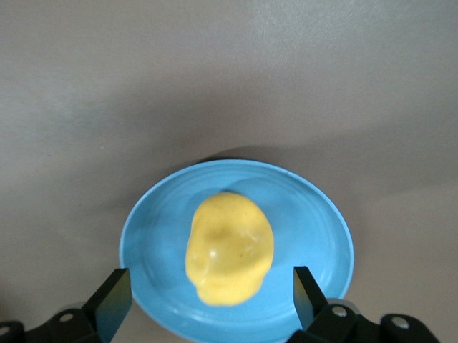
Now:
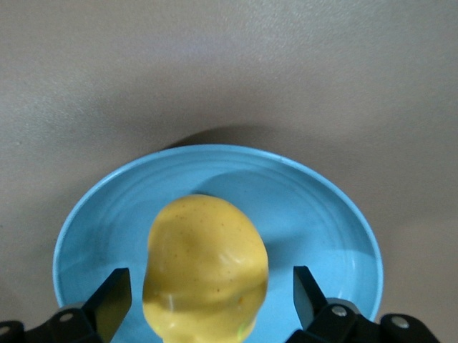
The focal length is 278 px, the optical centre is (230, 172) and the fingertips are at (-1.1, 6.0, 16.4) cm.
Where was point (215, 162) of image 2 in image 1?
[240, 171]
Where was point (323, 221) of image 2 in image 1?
[315, 218]
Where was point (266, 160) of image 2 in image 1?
[278, 172]
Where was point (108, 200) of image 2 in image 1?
[162, 192]
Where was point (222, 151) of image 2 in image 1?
[246, 164]
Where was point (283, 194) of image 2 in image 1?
[288, 197]
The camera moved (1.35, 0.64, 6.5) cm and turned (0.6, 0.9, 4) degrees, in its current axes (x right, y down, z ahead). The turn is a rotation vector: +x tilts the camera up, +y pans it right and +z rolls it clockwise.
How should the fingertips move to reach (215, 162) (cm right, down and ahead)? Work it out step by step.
Same point in image 1: (240, 171)
Lens distortion: small
With the camera's turn undone = (240, 171) rotated by (-0.6, -0.9, -4) degrees = (236, 173)
Shift in x = 236 - 215 = 21 px
Pixels from centre = 236 - 230 = 6 px
Depth = (focal length × move right - pixels from centre × move ahead) / shift = (278 × 1.35 - 6 × 6.5) / 21 = (375.3 - 39) / 21 = 336.3 / 21 = 16.0 cm
Right of the camera = (x - centre x) × depth / focal length = (215 - 230) × 16.0 / 278 = -0.9 cm
Down from the camera = (y - centre y) × depth / focal length = (162 - 172) × 16.0 / 278 = -0.6 cm
From the fingertips = (right, down, depth) - fingertips = (-0.9, -0.6, 16.0) - (-1.1, 6.0, 16.4) = (0.2, -6.6, -0.4) cm
Between the fingers? no
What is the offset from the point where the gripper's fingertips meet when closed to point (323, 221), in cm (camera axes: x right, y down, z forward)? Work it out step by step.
Same point in image 1: (315, 218)
Lens distortion: small
With the camera's turn undone = (315, 218) rotated by (-0.6, -0.9, -4) degrees = (313, 215)
Shift in x = 313 - 323 = -10 px
Pixels from centre = 313 - 230 = 83 px
Depth = (focal length × move right - pixels from centre × move ahead) / shift = (278 × 1.35 - 83 × 6.5) / (-10) = (375.3 - 539.5) / (-10) = -164.2 / (-10) = 16.4 cm
Right of the camera = (x - centre x) × depth / focal length = (323 - 230) × 16.4 / 278 = 5.5 cm
Down from the camera = (y - centre y) × depth / focal length = (221 - 172) × 16.4 / 278 = 2.9 cm
From the fingertips = (right, down, depth) - fingertips = (5.5, 2.9, 16.4) - (-1.1, 6.0, 16.4) = (6.6, -3.1, 0.0) cm
Between the fingers? no
